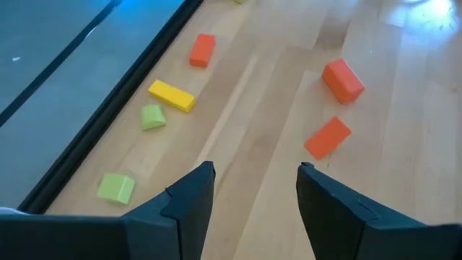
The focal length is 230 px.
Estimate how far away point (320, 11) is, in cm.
46.2
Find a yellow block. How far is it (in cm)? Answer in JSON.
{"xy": [178, 98], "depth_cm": 35.5}
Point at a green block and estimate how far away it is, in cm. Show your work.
Location: (118, 184)
Edges: (113, 200), (119, 174)
Span in pixels = sqrt((119 - 113)**2 + (200 - 174)**2) = 27 px
Physical span ~ 3.1 cm
Depth = focal length * physical span / span in pixels = 230 * 3.1 / 27 = 26.4 cm
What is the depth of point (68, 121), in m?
1.290
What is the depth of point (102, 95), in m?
1.366
